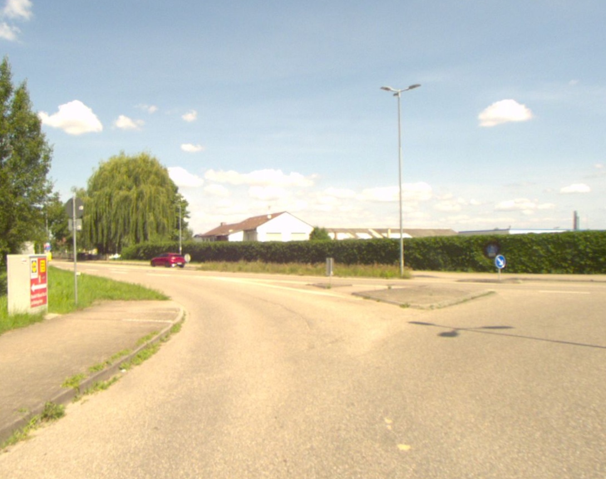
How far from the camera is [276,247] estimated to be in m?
46.1

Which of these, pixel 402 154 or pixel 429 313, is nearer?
pixel 429 313

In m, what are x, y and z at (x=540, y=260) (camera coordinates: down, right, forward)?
(1.38, 13.62, 32.97)

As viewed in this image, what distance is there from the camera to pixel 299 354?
28.0 ft

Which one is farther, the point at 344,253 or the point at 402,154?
the point at 344,253

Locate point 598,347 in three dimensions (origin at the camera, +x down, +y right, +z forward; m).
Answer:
(1.79, 4.67, 9.12)

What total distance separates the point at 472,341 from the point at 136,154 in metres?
70.2

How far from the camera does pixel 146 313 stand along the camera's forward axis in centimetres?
1338

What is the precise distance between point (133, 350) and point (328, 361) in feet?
11.0

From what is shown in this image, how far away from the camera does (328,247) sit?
138 feet

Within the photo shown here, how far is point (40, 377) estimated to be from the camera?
6.21m

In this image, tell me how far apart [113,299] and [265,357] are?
10816 millimetres

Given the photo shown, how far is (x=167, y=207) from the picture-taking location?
74.1 meters

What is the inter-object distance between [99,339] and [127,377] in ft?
8.60

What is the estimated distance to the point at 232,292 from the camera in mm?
22299

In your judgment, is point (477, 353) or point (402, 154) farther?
point (402, 154)

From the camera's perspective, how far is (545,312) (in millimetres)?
14213

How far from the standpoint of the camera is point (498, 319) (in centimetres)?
1262

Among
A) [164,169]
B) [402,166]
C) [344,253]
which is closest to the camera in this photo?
[402,166]

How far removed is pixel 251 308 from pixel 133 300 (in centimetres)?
462

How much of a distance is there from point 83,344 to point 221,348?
2.55m

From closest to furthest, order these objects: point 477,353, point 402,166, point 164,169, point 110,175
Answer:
point 477,353 < point 402,166 < point 110,175 < point 164,169

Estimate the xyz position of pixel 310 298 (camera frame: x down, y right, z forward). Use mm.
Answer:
(2158, 54, 18780)
